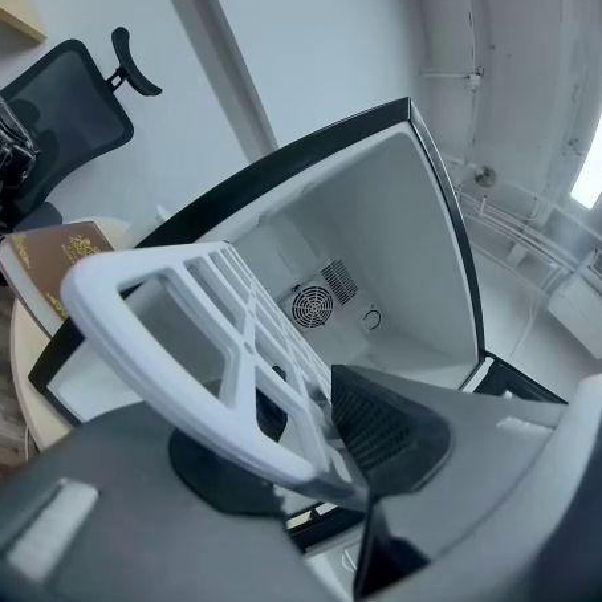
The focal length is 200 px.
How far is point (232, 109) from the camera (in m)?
0.780
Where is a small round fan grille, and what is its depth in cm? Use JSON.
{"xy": [313, 301], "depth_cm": 35.9}
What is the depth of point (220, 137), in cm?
83.2
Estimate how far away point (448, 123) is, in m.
1.313
